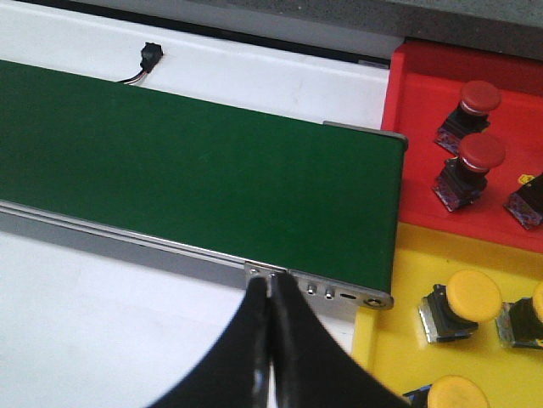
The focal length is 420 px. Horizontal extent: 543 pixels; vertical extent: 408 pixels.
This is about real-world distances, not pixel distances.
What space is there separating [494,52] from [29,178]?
0.492 m

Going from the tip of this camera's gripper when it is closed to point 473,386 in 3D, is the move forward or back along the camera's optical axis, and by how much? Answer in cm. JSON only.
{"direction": "forward", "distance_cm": 14.6}

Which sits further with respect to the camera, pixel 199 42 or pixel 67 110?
pixel 199 42

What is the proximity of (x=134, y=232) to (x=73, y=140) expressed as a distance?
0.114 metres

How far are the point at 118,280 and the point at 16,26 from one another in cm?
41.4

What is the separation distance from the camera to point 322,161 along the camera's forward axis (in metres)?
0.366

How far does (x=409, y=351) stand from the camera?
0.346m

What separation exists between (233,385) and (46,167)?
1.152ft

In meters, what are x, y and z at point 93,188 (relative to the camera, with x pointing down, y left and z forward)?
(-0.005, 0.145, 0.349)

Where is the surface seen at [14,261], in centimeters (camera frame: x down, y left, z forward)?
(6.2, 23.6, 39.2)

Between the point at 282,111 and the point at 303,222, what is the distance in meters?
0.197

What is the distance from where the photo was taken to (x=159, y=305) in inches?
14.55

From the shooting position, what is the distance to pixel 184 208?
0.339 meters

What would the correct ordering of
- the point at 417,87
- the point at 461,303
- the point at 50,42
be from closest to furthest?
the point at 461,303, the point at 417,87, the point at 50,42

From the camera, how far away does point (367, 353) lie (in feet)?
1.044

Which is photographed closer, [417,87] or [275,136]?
[275,136]

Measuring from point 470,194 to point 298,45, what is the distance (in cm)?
29.1

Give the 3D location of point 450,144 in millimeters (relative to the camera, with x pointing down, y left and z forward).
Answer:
(-52, -193, 447)

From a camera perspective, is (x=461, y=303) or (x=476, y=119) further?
(x=476, y=119)

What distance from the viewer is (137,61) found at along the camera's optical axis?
1.767ft

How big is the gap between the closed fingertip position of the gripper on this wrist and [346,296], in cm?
21.0

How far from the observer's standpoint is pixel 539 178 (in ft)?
1.234

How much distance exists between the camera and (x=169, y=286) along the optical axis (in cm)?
37.9

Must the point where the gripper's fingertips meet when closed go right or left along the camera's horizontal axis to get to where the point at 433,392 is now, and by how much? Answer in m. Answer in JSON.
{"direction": "right", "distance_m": 0.100}

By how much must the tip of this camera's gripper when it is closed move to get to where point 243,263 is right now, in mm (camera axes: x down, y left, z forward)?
(21, 22, 202)

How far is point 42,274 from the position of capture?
0.385 meters

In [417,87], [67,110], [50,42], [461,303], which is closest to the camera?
[461,303]
